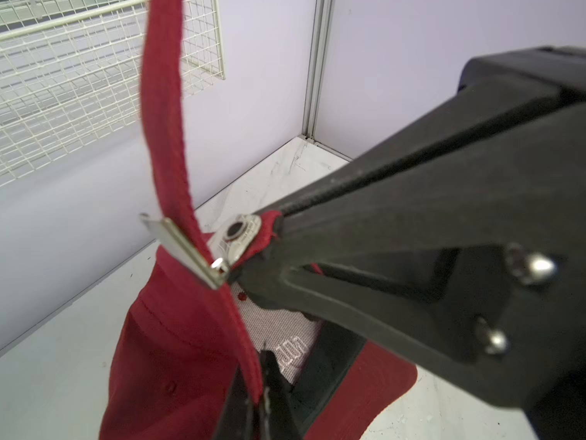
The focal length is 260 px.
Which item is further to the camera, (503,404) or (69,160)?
(69,160)

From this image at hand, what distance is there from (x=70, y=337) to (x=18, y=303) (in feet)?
0.32

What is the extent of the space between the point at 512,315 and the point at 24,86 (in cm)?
42.8

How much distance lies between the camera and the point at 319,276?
0.256ft

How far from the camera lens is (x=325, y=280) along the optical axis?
77 mm

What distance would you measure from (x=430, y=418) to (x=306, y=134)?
0.70 metres

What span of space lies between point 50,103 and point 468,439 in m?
0.66

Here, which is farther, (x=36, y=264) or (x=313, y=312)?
(x=36, y=264)

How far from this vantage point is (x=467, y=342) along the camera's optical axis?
2.77 inches

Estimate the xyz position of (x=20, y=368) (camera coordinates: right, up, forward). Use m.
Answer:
(-0.413, -0.212, 0.344)

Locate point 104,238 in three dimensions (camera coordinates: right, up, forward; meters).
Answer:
(-0.344, -0.031, 0.434)

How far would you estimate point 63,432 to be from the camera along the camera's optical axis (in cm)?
31.0

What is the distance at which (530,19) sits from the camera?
1.527 ft

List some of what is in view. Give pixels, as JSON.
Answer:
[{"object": "metal buckle", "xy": [190, 251]}, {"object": "strap", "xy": [163, 111]}]

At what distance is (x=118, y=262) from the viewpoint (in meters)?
0.48

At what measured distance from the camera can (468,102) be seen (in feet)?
0.22

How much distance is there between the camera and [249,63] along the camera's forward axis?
528 millimetres
